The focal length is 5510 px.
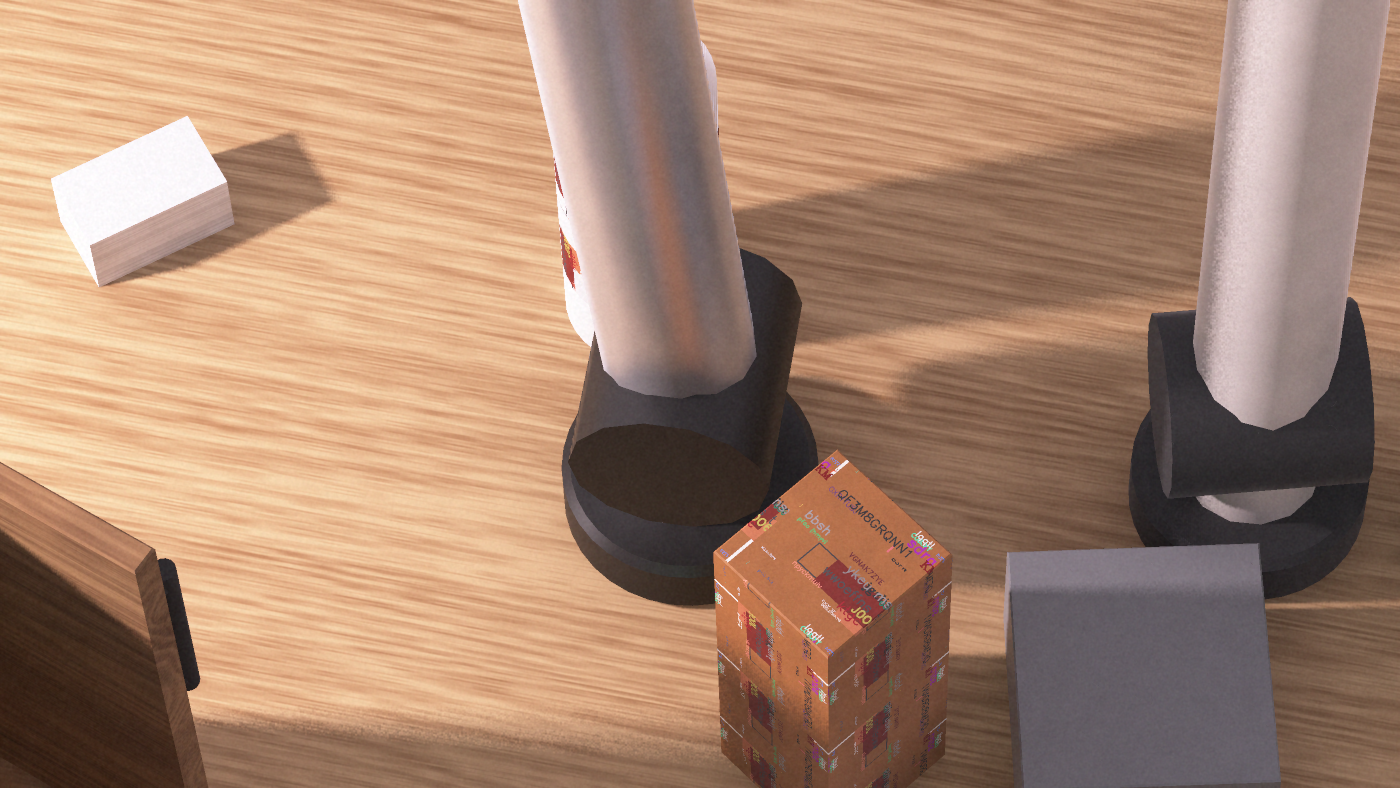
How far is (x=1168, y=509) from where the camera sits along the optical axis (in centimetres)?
253.5

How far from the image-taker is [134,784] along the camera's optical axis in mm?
2443

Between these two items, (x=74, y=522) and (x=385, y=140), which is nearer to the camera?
(x=74, y=522)

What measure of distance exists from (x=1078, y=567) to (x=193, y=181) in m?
0.473

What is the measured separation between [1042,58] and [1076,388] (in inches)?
7.39

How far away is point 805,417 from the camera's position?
2568 millimetres

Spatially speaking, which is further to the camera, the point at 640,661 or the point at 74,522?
the point at 640,661

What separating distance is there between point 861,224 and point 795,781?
324 millimetres

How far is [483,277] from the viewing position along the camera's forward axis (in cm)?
264.7

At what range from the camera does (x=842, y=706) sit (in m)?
2.374

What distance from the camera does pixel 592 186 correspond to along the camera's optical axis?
2.297 m

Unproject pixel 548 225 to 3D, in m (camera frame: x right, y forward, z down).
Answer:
(-0.073, 2.661, -0.081)

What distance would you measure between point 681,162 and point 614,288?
0.097 metres

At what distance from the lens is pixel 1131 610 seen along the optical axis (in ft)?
8.122

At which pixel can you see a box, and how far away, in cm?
(833,638), 232.8 cm

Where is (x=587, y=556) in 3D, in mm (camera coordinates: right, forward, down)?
(-52, 2561, 75)

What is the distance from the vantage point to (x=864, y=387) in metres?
2.611

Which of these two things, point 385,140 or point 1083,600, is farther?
point 385,140
